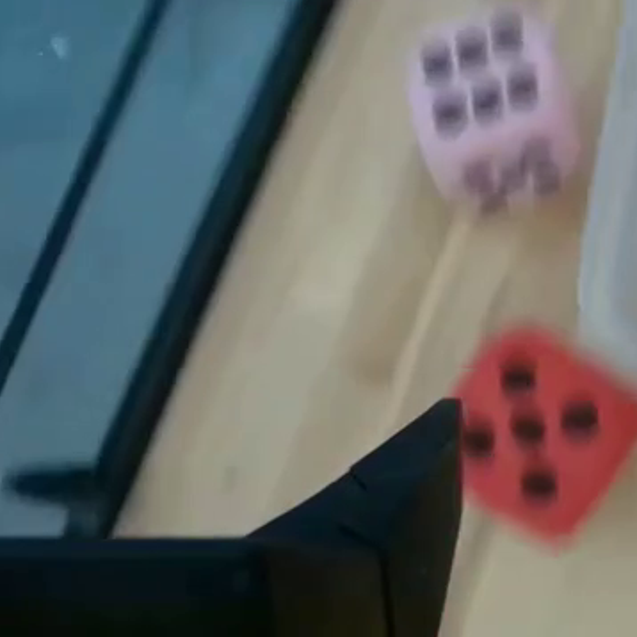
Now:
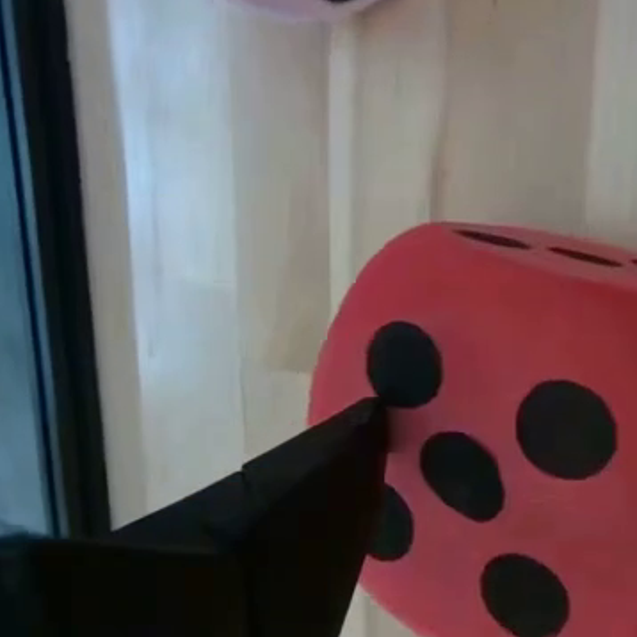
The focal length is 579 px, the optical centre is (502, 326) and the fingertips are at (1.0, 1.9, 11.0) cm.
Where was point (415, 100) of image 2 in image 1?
[493, 266]
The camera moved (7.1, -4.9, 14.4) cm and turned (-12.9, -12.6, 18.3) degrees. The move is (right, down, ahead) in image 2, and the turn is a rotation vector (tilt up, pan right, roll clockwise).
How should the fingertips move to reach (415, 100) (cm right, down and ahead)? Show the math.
Match in image 1: (493, 266)
Lens distortion: small
Without the rotation = (493, 266) rotated by (12.9, 12.6, -18.3) degrees = (581, 113)
Shift in x = 581 - 415 = 166 px
Pixels from centre = 581 - 502 = 79 px
Depth = (focal length × move right - pixels from centre × move ahead) / shift = (579 × 7.1 - 79 × 14.4) / 166 = (4110.9 - 1137.6) / 166 = 2973.3 / 166 = 17.9 cm
Right of the camera = (x - centre x) × depth / focal length = (415 - 502) × 17.9 / 579 = -2.7 cm
Down from the camera = (y - centre y) × depth / focal length = (100 - 326) × 17.9 / 579 = -7.0 cm
Offset = (right, down, depth) - fingertips = (-2.7, -7.0, 17.9) - (1.0, 1.9, 11.0) = (-3.7, -8.9, 6.9) cm
Is that point where the fingertips would close? no
